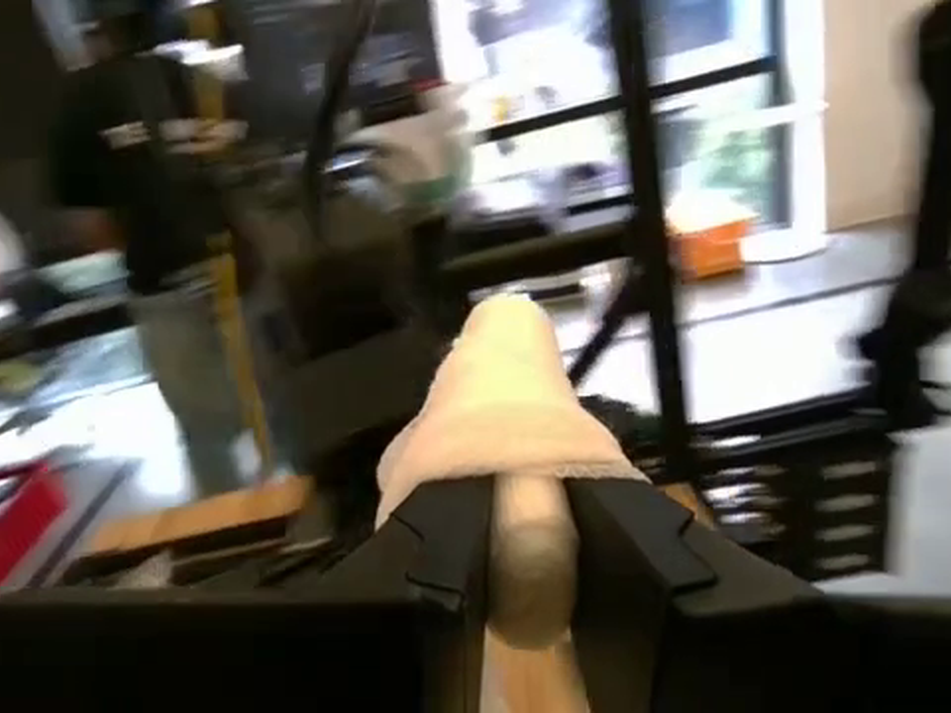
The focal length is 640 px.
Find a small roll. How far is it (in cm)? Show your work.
Location: (533, 527)
Endpoints: (529, 649), (537, 473)
Size in the image = sqrt((537 - 529)^2 + (649 - 473)^2) = 176 px
True size ≈ 2.3 cm
Depth = focal length * true size / size in the image = 640 * 2.3 / 176 = 8.4 cm
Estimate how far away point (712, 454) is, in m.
0.686
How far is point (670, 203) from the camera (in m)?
0.571
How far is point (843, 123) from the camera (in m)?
2.887
